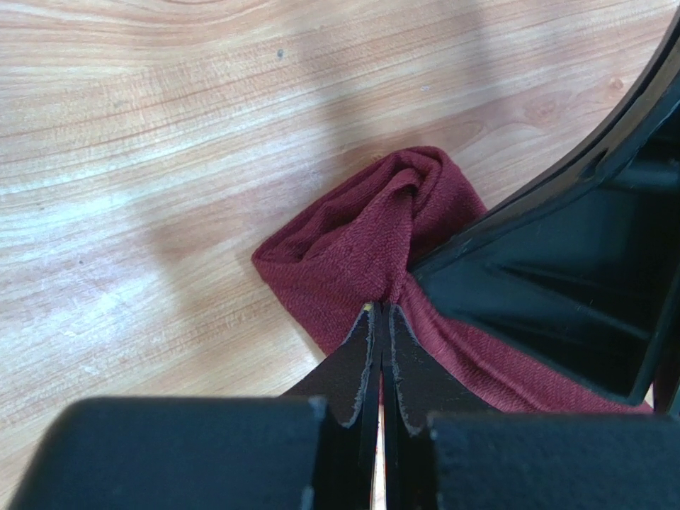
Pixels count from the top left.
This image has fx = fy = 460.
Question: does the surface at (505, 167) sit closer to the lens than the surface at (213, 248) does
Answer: No.

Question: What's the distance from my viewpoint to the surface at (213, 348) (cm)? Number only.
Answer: 16.8

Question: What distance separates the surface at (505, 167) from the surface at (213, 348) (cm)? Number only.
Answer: 14.1

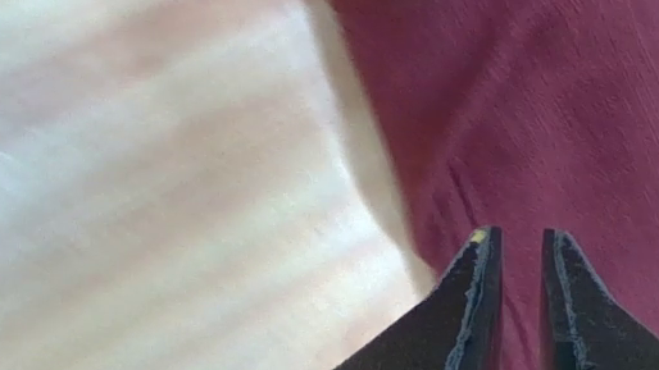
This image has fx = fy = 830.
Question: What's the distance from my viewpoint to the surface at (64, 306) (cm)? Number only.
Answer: 20.8

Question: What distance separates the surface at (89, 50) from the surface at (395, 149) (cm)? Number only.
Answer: 7.3

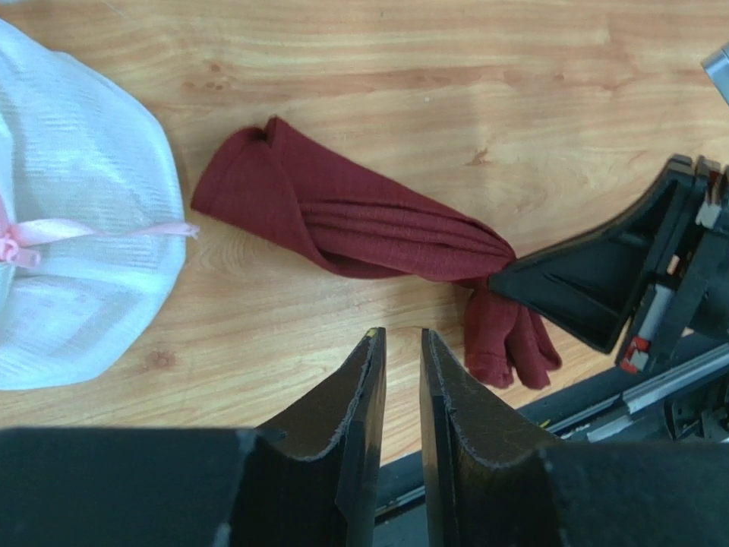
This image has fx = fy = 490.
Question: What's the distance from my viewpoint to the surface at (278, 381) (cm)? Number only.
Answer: 32.3

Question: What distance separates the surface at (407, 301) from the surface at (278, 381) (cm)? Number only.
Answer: 10.5

